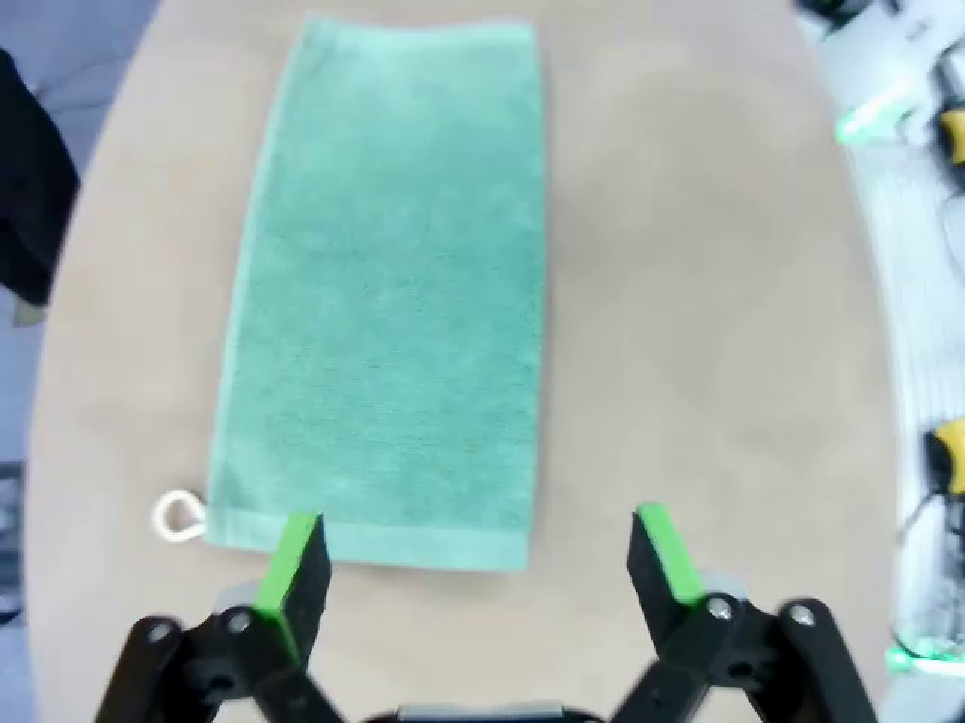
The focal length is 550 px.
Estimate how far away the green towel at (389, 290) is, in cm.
31.1
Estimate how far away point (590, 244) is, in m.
0.318
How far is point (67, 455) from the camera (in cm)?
25.5
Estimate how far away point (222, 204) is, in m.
0.297
